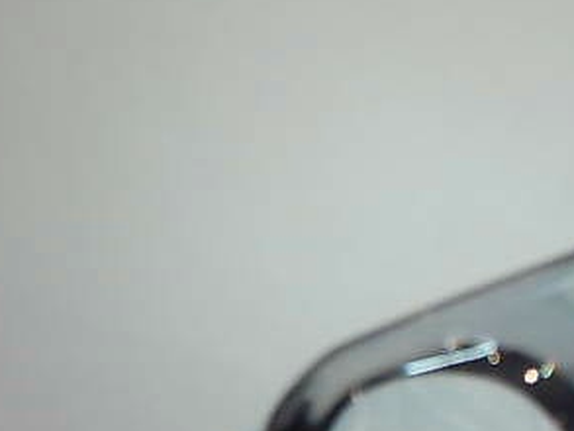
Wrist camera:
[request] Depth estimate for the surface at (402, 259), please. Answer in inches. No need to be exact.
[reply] 7 in
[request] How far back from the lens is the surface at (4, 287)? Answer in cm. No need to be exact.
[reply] 19 cm
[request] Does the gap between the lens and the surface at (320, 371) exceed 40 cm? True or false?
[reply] false
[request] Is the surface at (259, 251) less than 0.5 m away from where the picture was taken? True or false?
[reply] true
